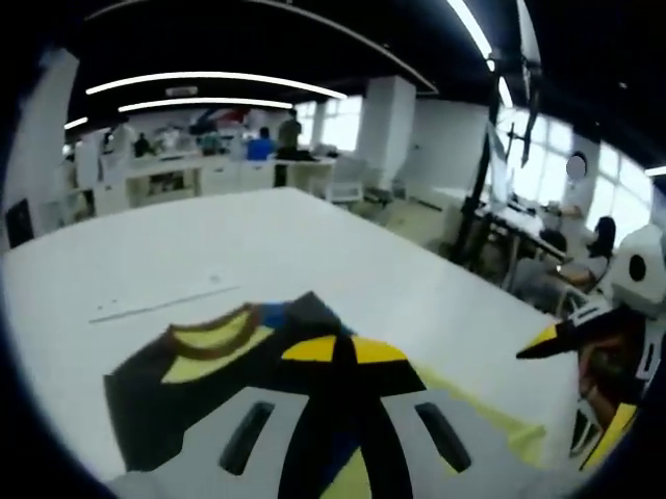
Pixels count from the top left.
<question>How far is the spot at pixel column 368, row 148 from where the picture was taken (millimetres)?</question>
<answer>It's roughly 4123 mm from the lens.</answer>
<question>What's the distance from my viewpoint to the spot at pixel column 462, row 147 (millimetres)?</question>
<answer>Maybe 3594 mm.</answer>
<question>Verify: the spot at pixel column 355, row 112 has smaller depth from the camera than the spot at pixel column 193, row 236.</question>
<answer>nope</answer>
<question>For this image, is the camera closer to the spot at pixel column 155, row 227 or not, when compared with the spot at pixel column 284, row 271?</question>
<answer>nope</answer>
<question>Tell me the distance from the viewpoint to the spot at pixel column 190, row 238. Report lengths in millimetres.</question>
<answer>It's 433 mm away.</answer>
